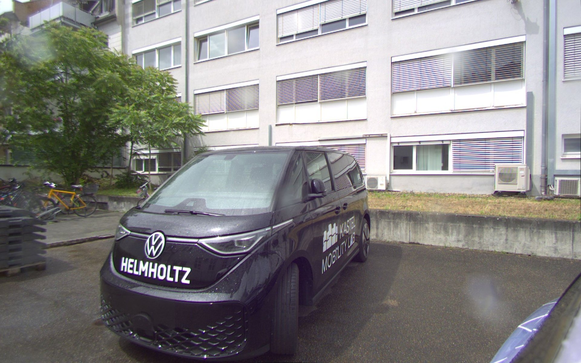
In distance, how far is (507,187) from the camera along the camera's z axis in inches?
388

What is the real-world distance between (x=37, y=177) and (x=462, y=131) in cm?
1936

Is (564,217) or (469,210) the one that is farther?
(469,210)

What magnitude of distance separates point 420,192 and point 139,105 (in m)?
11.7

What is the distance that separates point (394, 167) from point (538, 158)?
452 centimetres

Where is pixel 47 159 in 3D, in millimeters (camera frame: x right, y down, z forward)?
(-10681, -792, 13409)

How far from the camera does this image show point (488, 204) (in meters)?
7.22

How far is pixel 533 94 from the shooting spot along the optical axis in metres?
9.85

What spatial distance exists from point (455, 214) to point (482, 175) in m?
5.62

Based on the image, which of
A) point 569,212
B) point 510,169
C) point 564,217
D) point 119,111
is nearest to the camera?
point 564,217

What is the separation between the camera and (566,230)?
5.37 metres

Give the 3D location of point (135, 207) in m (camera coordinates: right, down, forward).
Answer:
(-1.59, 0.30, 3.16)

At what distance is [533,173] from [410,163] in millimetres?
3768

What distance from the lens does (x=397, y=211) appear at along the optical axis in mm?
6646

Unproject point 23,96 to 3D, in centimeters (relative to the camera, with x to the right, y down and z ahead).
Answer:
(-948, -281, 1083)

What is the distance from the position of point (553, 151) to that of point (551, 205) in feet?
12.4

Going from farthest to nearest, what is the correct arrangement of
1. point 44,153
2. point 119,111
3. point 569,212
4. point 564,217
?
point 44,153 → point 119,111 → point 569,212 → point 564,217

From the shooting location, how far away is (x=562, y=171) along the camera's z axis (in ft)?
31.2

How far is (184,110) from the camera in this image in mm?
14866

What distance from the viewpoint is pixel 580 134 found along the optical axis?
946cm

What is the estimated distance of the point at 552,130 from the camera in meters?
9.59

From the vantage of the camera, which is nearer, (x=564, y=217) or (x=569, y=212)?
(x=564, y=217)
